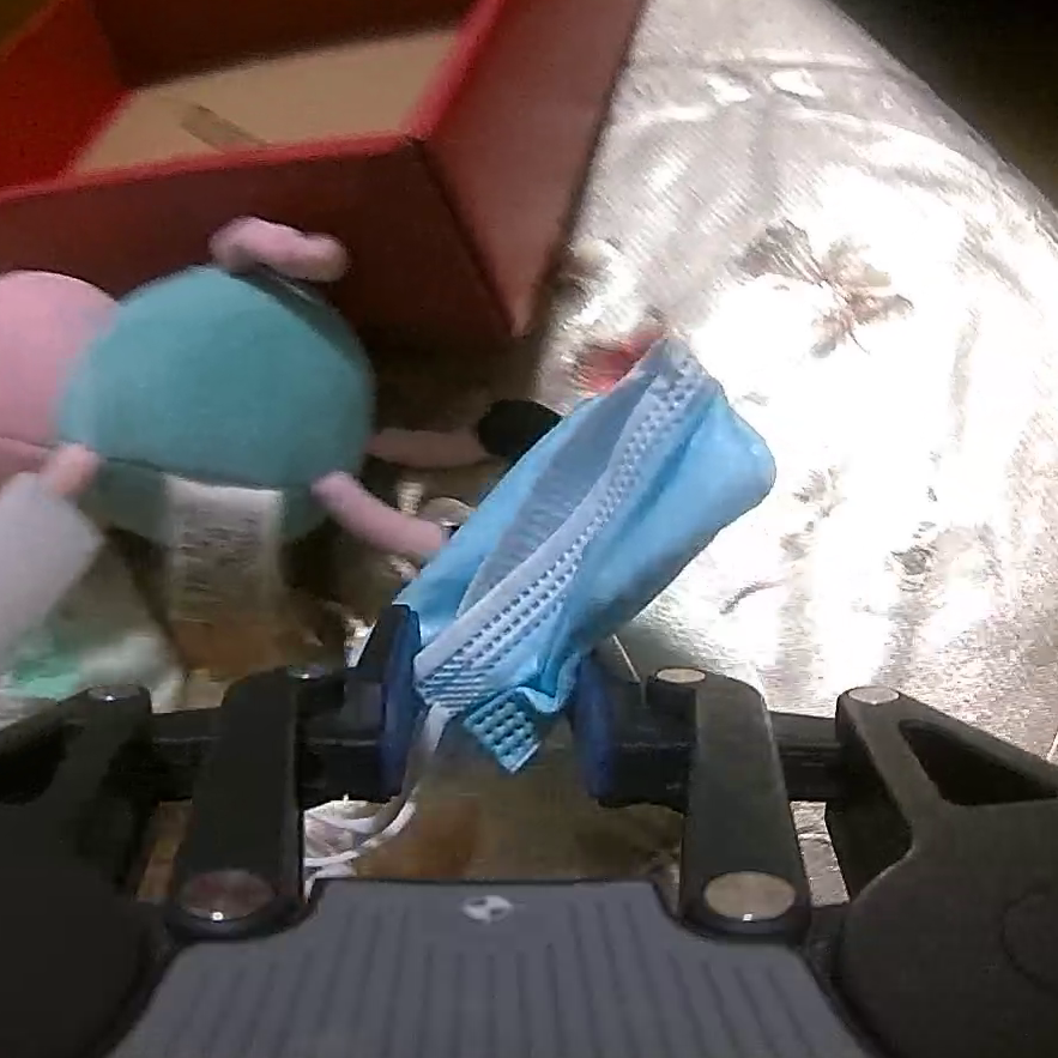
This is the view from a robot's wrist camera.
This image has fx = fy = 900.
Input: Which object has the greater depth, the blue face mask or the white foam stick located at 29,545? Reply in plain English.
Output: Measured from the camera, the farther of the blue face mask and the white foam stick located at 29,545 is the white foam stick.
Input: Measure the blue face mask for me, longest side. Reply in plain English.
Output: The true length of the blue face mask, not its pixel size, is 5.7 cm.
